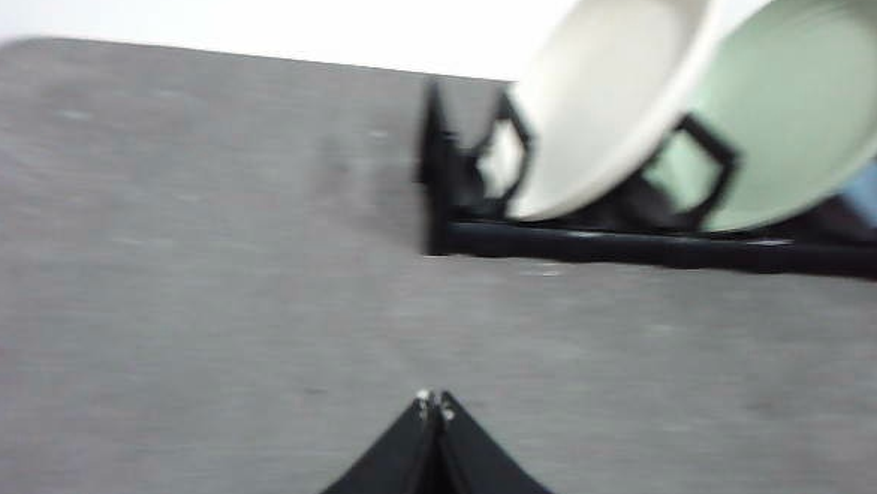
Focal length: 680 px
Gripper-frame vertical error to the cream-white plate near x=618, y=75?
1) up by 1.6 inches
2) down by 1.6 inches
Answer: 1
What is the up/down distance the TCP must travel in the tool frame to align with the green plate near x=805, y=98?
1) down by 1.0 inches
2) up by 1.0 inches
Answer: 2
Tell me the sideways offset of the rack near x=648, y=238 relative to the end effector.
1) left by 5.6 inches
2) right by 5.6 inches
Answer: 2
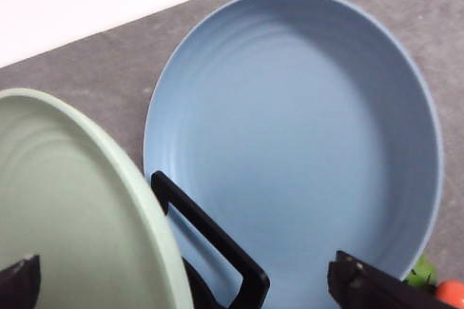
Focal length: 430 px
Tell me the sideways offset of the green plate near x=58, y=256 relative to the end effector.
1) right by 2.4 inches
2) left by 2.4 inches
Answer: 2
